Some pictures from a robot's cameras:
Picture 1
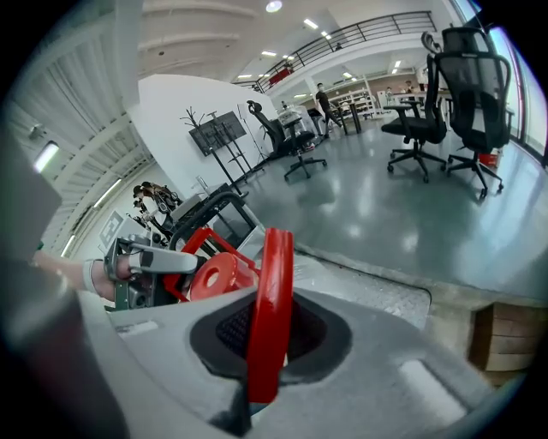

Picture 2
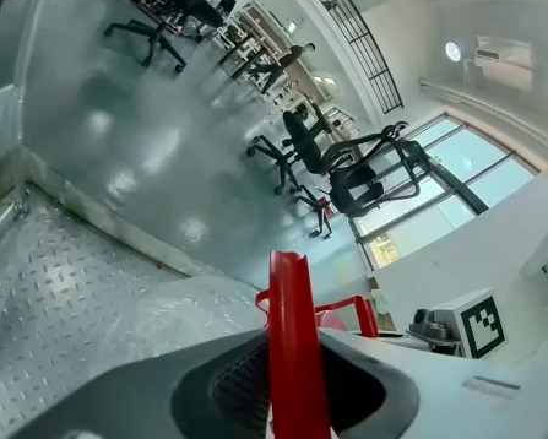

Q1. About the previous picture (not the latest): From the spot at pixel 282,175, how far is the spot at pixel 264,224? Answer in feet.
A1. 4.0 ft

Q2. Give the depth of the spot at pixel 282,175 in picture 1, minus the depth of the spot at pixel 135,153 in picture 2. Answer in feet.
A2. 5.2 ft

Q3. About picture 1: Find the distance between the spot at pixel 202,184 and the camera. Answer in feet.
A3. 4.0 ft

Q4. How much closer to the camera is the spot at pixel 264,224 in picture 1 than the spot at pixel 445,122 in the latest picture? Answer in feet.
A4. 8.3 ft

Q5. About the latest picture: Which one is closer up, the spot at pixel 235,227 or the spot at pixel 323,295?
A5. the spot at pixel 235,227

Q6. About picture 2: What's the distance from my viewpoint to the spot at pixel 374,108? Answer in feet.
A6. 16.4 ft

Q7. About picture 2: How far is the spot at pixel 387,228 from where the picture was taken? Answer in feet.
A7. 11.9 ft

